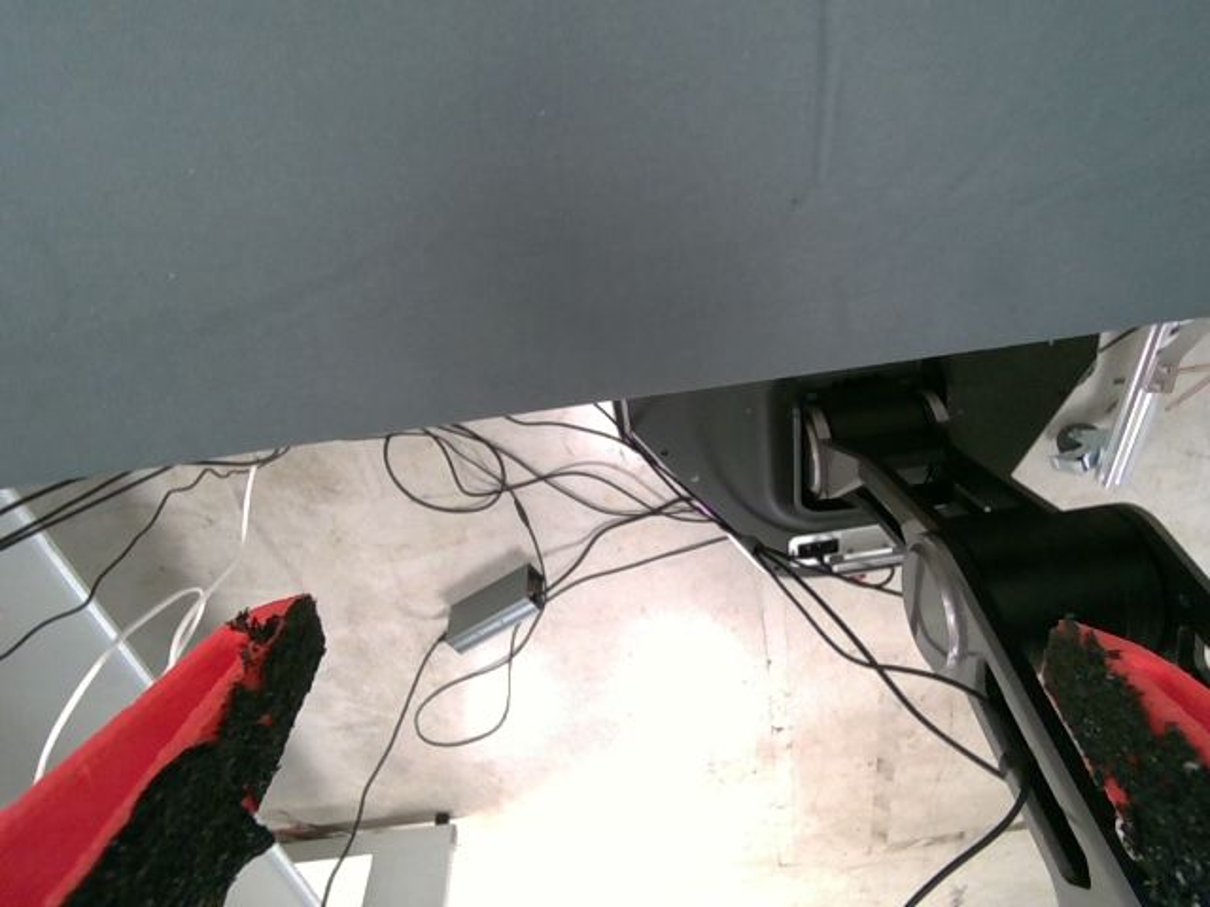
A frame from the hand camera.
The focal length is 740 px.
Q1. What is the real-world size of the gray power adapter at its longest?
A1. approximately 0.243 m

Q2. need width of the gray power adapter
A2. approximately 0.098 m

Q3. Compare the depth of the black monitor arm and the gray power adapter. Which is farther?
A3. the gray power adapter

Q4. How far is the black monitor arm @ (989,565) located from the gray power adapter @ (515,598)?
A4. approximately 1.118 m

